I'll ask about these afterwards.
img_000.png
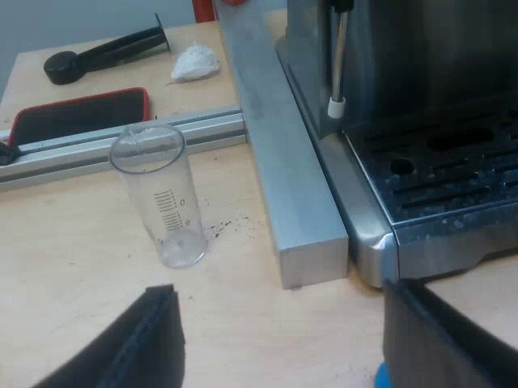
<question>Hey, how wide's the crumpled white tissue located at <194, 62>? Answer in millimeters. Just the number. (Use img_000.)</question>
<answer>52</answer>
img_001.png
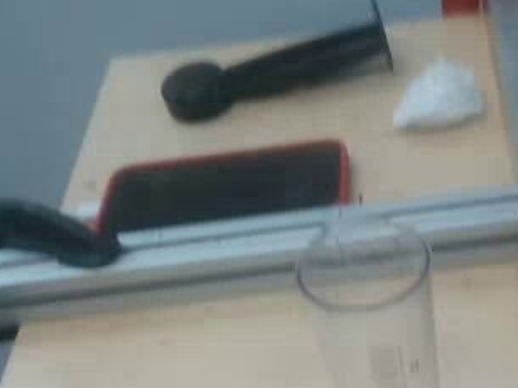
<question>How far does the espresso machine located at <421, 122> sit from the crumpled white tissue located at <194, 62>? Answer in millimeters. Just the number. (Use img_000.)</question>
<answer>295</answer>
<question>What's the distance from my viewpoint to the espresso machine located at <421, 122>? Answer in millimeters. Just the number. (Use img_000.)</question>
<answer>416</answer>
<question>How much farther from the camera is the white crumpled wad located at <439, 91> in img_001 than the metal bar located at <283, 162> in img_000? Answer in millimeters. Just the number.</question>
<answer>244</answer>
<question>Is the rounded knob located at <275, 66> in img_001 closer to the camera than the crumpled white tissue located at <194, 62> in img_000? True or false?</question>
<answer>False</answer>
